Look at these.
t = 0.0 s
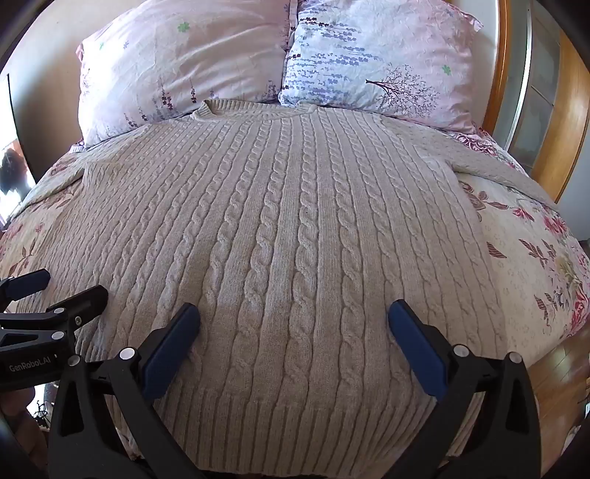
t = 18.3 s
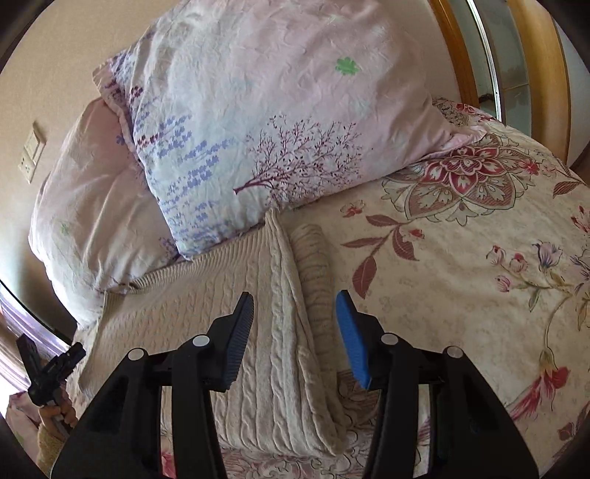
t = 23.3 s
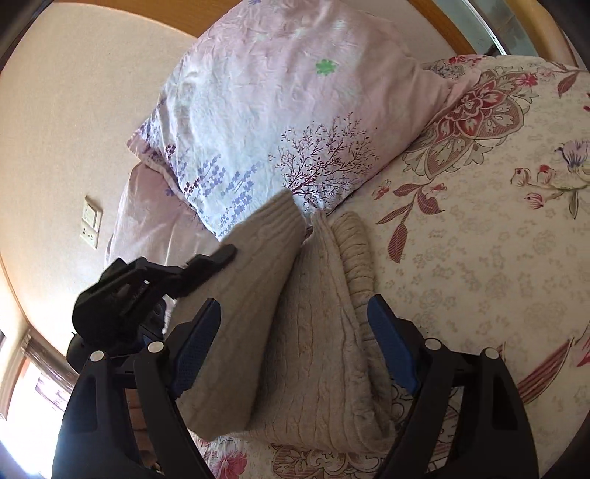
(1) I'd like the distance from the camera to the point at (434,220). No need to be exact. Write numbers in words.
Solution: Fifteen centimetres.
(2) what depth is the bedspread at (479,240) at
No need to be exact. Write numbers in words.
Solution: Ten centimetres.
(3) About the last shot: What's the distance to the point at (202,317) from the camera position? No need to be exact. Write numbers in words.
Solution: Nine centimetres.
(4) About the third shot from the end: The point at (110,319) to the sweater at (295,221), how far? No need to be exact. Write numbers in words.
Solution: Fourteen centimetres.
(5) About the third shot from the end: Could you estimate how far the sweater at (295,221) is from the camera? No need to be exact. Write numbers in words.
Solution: Fifteen centimetres.
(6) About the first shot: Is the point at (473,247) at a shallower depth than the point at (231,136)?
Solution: Yes.
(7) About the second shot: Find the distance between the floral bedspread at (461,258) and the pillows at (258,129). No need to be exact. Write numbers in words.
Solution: Twenty-two centimetres.
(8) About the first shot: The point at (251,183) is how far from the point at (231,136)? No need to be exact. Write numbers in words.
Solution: Twelve centimetres.
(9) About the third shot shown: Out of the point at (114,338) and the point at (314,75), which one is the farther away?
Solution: The point at (314,75).
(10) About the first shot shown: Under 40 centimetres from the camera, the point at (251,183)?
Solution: Yes.
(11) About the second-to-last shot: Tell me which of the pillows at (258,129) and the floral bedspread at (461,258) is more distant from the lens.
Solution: The pillows.
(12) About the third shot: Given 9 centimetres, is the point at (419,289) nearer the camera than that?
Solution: No.
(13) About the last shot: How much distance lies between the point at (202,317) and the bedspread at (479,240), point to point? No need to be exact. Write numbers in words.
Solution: Fifteen centimetres.
